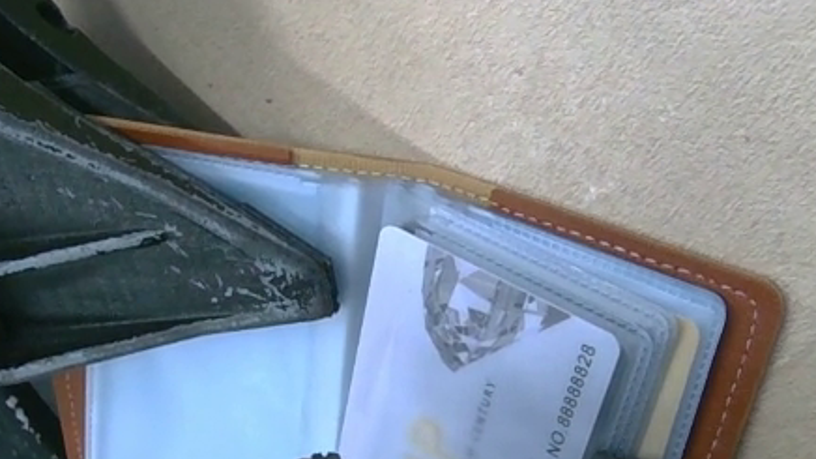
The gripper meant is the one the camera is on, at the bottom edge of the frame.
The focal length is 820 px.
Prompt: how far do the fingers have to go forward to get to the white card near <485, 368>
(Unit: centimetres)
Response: 1.6cm

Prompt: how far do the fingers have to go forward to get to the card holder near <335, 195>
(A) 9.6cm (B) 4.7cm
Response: B

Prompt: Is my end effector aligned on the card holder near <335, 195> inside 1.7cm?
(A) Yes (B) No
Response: B

